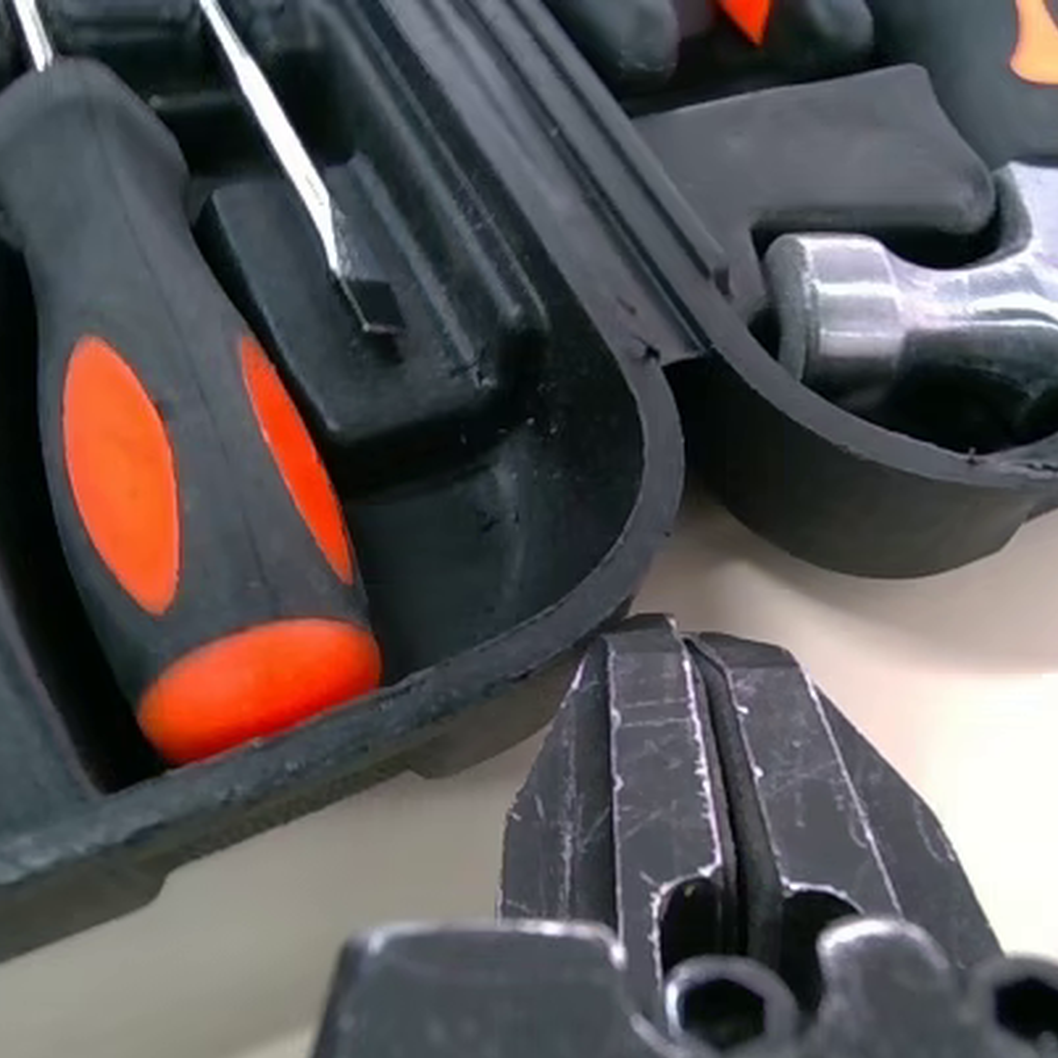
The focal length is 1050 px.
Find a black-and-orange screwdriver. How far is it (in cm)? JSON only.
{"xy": [203, 532], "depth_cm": 10.5}
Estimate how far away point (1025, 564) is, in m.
0.15
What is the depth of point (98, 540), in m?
0.10
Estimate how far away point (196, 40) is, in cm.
15.1
